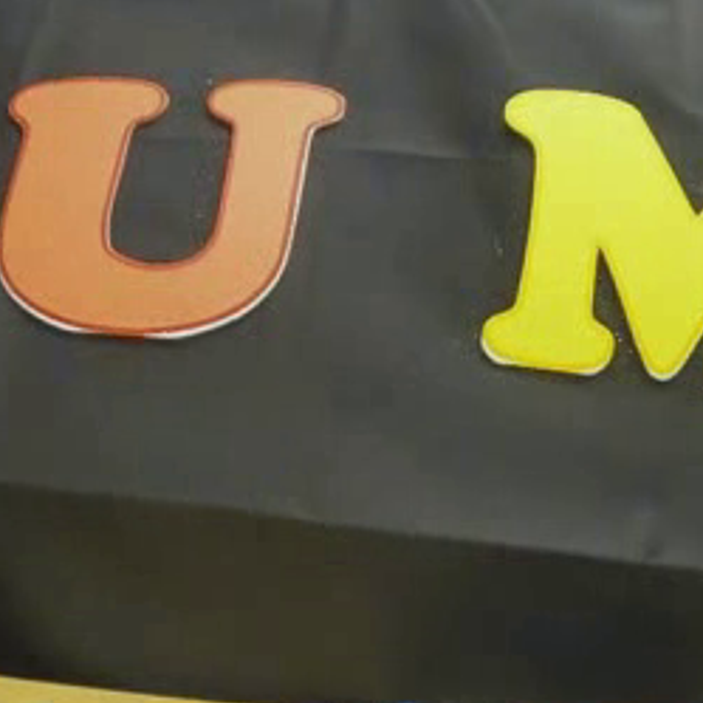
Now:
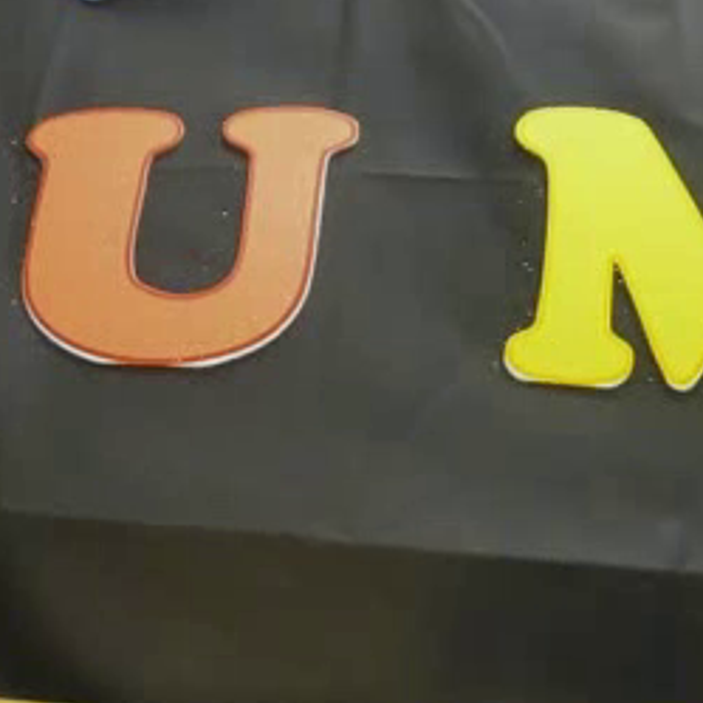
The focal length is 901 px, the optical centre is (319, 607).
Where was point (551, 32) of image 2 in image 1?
[547, 16]
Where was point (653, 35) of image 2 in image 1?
[651, 23]
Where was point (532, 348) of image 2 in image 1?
[510, 331]
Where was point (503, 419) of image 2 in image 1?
[478, 402]
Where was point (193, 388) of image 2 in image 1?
[164, 359]
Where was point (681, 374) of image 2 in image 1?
[662, 363]
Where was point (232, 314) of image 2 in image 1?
[207, 287]
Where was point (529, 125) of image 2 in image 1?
[519, 107]
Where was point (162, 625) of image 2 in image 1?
[121, 601]
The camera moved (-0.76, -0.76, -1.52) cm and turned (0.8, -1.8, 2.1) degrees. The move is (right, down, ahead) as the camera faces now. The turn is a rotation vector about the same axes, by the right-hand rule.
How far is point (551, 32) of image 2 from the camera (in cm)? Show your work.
Match in image 1: (547, 16)
Lens distortion: too large to triangulate
Depth ≈ 65.5 cm
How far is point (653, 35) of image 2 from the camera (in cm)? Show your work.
Match in image 1: (651, 23)
Lens distortion: too large to triangulate
Depth ≈ 64.0 cm
